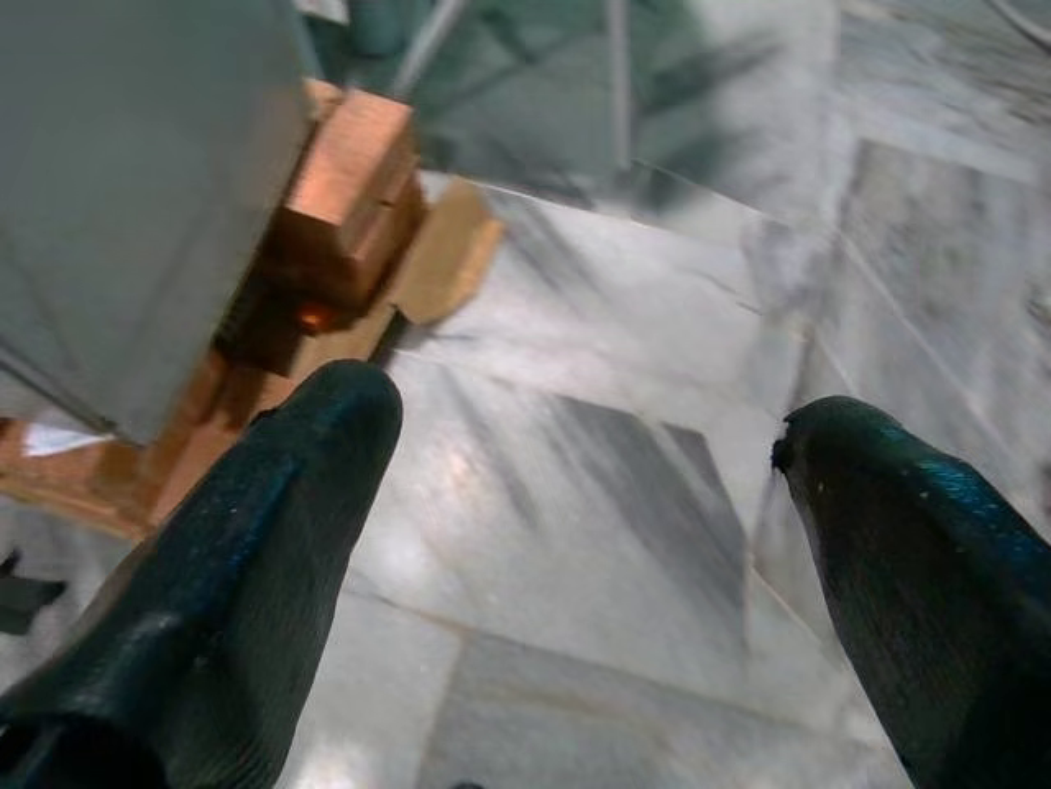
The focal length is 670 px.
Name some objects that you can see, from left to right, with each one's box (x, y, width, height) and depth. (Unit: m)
1. black plastic part: [0, 551, 66, 83]; 0.706 m
2. white paper: [23, 409, 90, 48]; 0.592 m
3. grey metal leg: [388, 0, 82, 100]; 0.802 m
4. grey metal leg: [606, 0, 28, 174]; 0.799 m

